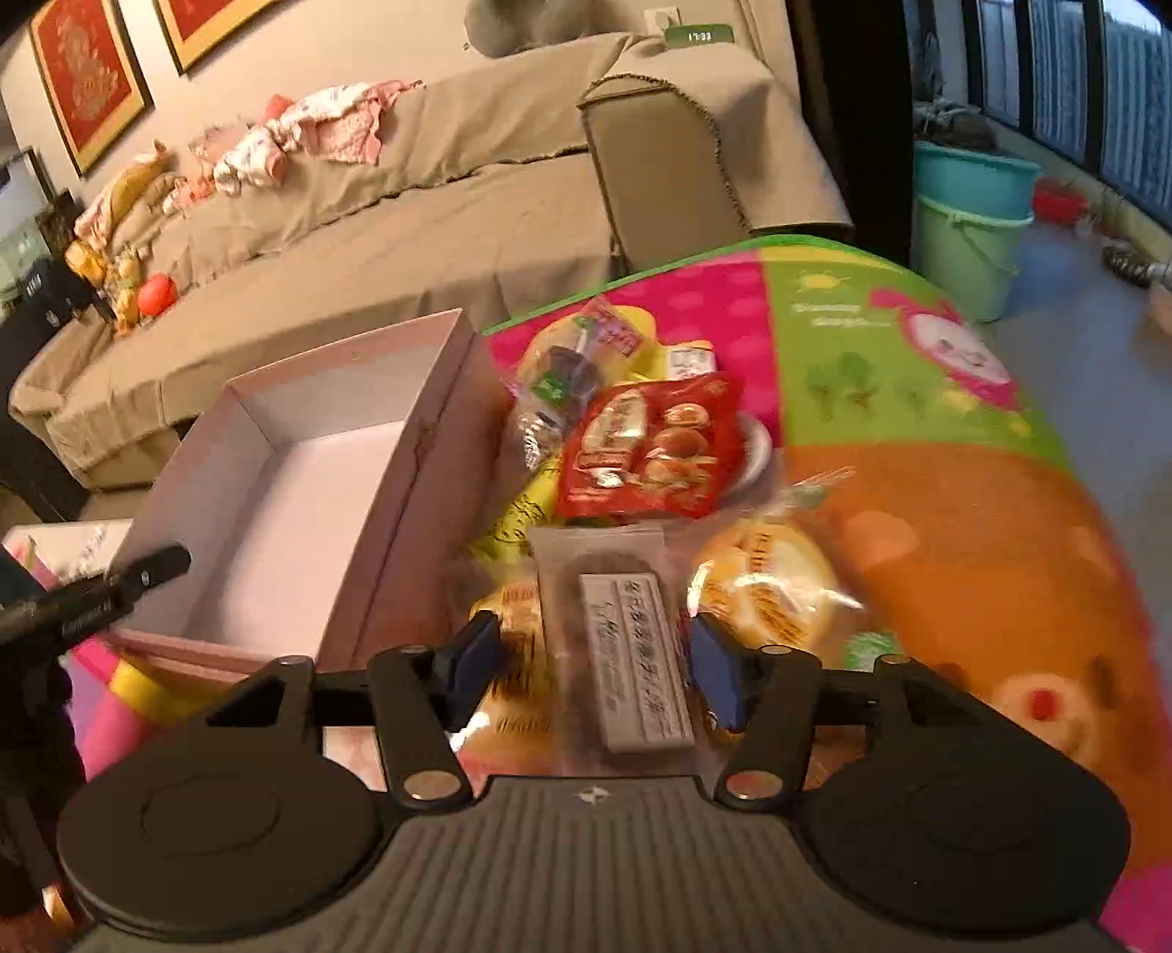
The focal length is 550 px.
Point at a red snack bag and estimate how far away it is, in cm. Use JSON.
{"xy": [649, 448], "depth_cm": 21.7}
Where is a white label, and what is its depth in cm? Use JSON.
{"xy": [634, 660], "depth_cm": 15.3}
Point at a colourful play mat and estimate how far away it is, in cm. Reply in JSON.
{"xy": [953, 528], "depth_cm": 18.7}
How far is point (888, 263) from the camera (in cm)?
34.7
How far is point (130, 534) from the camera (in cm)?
21.7
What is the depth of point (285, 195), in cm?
119.6
